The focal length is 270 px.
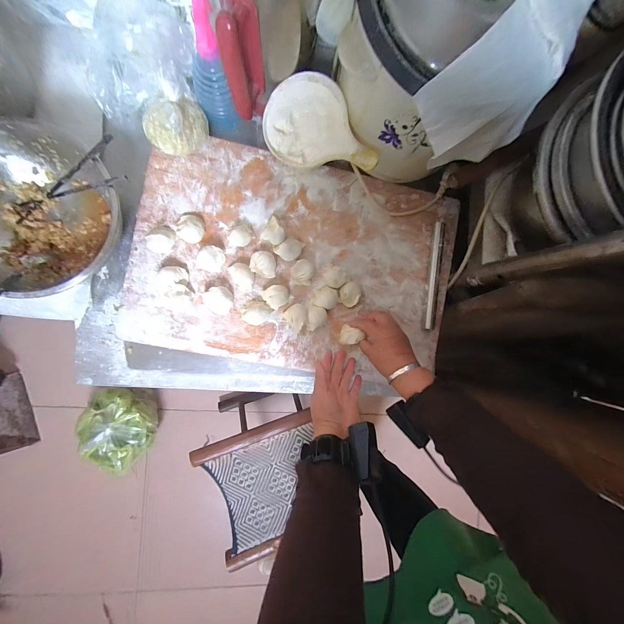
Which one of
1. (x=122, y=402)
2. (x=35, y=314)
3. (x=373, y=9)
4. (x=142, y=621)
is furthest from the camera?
(x=142, y=621)

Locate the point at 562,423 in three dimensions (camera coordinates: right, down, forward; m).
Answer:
(0.966, 0.432, 1.040)

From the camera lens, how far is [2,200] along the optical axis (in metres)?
0.45

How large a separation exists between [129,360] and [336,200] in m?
0.48

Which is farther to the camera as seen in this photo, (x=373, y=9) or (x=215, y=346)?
(x=215, y=346)

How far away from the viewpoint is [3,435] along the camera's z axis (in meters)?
0.91

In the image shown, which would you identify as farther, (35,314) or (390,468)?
(390,468)

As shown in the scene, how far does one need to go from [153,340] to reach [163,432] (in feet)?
1.99

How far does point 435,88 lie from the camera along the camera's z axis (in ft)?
1.01

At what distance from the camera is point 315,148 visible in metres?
0.47

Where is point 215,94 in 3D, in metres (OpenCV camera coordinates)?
(-0.157, -0.354, 0.439)

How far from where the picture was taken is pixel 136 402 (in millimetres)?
805

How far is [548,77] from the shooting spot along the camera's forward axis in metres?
0.32

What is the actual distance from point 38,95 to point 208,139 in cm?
27.7

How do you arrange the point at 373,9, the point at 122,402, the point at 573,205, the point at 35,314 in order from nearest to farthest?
the point at 373,9
the point at 573,205
the point at 35,314
the point at 122,402

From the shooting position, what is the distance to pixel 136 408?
31.17 inches

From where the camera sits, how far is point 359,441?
1.162 feet

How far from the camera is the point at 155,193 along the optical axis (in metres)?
0.47

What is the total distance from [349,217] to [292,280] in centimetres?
16.1

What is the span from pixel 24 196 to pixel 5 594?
1.26m

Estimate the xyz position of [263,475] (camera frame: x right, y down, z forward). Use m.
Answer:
(-0.111, 0.378, 0.621)

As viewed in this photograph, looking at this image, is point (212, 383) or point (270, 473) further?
point (270, 473)

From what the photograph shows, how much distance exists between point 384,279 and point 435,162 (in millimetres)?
206
